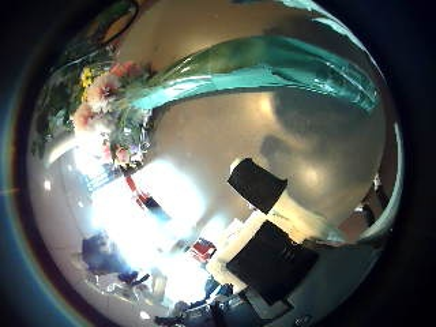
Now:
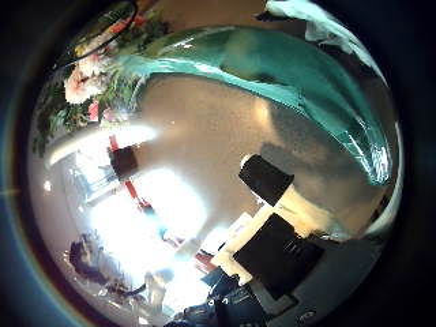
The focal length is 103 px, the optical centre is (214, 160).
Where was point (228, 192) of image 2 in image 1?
[225, 190]
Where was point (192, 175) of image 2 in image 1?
[197, 175]
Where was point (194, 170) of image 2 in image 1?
[198, 172]
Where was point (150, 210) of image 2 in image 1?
[151, 203]
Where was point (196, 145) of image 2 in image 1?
[201, 154]
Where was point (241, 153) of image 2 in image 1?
[235, 163]
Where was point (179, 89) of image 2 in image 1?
[185, 107]
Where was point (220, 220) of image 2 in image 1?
[219, 210]
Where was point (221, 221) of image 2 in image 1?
[220, 212]
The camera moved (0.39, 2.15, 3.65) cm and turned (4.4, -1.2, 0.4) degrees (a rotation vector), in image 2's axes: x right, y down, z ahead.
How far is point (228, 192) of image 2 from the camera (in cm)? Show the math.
Same point in image 1: (225, 190)
Lens distortion: small
Without the rotation = (225, 190) rotated by (-4.4, 1.2, -0.4) degrees = (228, 199)
Shift in y = 199 - 192 = 7 px, too small to triangulate
Depth by eye ≈ 12.7 cm
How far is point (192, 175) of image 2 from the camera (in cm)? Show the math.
Same point in image 1: (197, 175)
Lens distortion: small
Without the rotation = (197, 175) rotated by (-4.4, 1.2, -0.4) degrees = (199, 183)
Shift in y = 183 - 175 = 8 px, too small to triangulate
Depth by eye ≈ 15.3 cm
